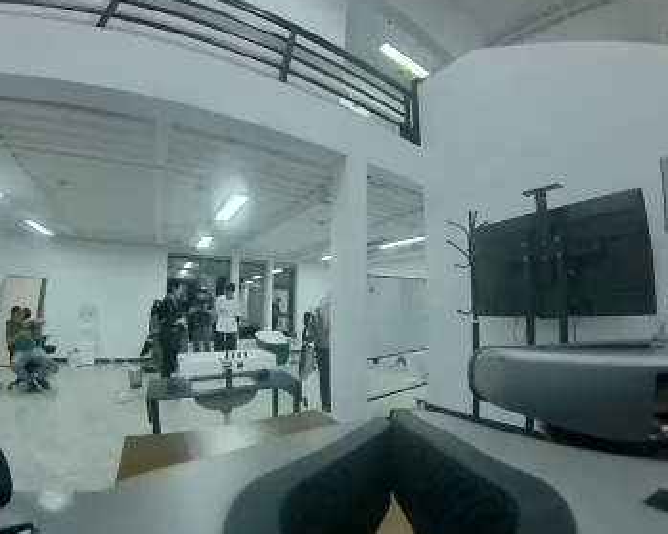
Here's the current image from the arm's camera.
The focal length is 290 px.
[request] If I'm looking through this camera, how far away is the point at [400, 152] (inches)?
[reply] 104.1 inches
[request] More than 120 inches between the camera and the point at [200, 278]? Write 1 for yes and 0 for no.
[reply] 1
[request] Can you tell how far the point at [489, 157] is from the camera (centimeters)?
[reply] 216.1 centimeters
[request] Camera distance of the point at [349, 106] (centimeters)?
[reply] 277.5 centimeters
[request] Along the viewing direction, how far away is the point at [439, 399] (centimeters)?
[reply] 242.8 centimeters
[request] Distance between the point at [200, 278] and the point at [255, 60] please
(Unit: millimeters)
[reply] 4998 millimeters
